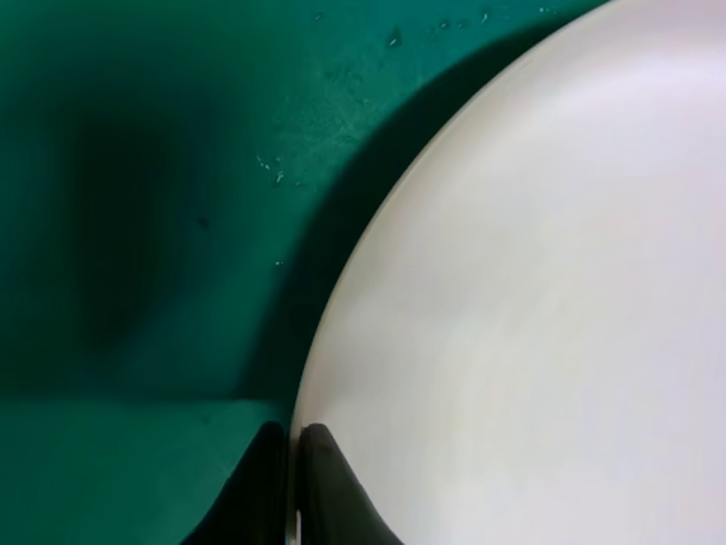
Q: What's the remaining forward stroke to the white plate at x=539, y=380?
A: about 2.6cm
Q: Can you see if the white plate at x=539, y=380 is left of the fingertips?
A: no
